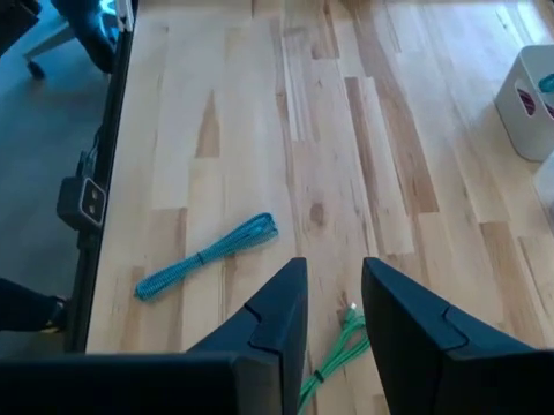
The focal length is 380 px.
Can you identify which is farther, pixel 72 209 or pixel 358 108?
pixel 358 108

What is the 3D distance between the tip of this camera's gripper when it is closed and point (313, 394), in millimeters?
307

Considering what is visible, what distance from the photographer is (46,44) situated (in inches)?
66.14

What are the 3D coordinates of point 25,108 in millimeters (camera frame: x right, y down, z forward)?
(-1040, -411, 1619)

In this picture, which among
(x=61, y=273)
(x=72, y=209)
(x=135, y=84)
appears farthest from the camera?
(x=61, y=273)

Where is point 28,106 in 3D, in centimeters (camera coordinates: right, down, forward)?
(-103.4, -42.2, 162.5)

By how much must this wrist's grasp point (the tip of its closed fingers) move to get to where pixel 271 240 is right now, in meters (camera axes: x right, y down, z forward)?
(-0.023, 0.020, 0.333)

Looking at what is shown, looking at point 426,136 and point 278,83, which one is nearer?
point 426,136

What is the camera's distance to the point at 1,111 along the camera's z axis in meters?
1.620

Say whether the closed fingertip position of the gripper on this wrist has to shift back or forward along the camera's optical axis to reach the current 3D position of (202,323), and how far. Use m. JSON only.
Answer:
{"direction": "forward", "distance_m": 0.292}

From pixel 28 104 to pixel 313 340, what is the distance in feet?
5.711

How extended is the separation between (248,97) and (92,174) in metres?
0.229

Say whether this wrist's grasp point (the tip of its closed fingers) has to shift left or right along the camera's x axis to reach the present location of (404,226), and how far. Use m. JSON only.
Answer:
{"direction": "right", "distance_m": 0.138}

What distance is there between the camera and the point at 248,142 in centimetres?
50.3

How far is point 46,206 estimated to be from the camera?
1.422 m

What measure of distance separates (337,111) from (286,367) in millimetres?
497

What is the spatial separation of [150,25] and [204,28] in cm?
8.6

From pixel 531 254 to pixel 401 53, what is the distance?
0.355 m

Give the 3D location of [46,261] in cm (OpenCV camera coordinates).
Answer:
(-78.7, 18.4, 133.3)

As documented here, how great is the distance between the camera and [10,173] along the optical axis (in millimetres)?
1486

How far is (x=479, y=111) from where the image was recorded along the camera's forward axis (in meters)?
0.524

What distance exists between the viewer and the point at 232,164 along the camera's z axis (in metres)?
0.489

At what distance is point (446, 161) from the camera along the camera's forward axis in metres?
0.487

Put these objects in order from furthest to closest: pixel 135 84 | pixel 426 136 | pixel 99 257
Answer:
pixel 135 84, pixel 426 136, pixel 99 257

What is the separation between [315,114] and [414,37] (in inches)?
9.32

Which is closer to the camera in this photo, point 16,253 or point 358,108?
point 358,108

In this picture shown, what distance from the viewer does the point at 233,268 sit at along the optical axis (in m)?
0.427
